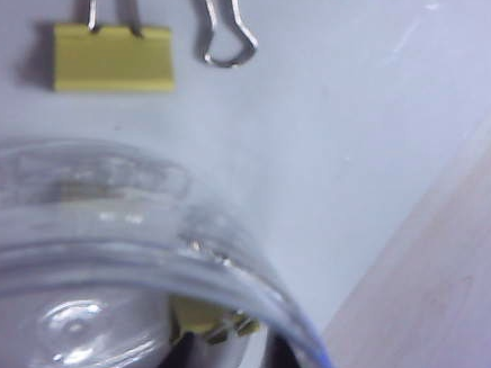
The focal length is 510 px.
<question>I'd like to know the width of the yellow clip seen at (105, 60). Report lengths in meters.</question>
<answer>0.015 meters</answer>
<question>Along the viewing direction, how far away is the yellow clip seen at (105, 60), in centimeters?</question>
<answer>11.6 centimeters</answer>
